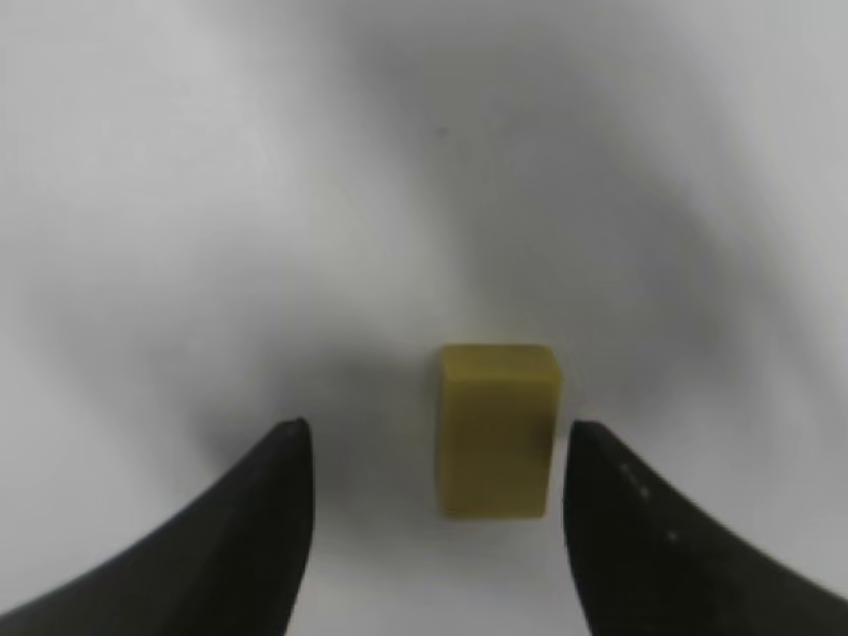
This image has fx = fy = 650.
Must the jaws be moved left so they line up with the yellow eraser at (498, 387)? Nope.
